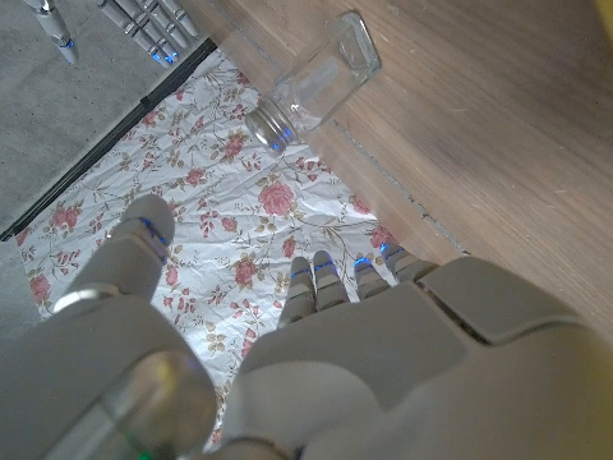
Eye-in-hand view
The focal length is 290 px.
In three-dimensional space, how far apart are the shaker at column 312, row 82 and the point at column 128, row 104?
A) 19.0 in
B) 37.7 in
B
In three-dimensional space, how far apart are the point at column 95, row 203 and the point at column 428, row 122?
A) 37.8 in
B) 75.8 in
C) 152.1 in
A
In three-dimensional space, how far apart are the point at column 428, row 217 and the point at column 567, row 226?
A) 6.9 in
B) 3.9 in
A
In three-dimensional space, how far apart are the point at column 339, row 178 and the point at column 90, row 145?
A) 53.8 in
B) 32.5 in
B
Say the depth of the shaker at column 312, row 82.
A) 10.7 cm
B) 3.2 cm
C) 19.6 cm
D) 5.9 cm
C
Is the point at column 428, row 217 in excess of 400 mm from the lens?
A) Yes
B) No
B
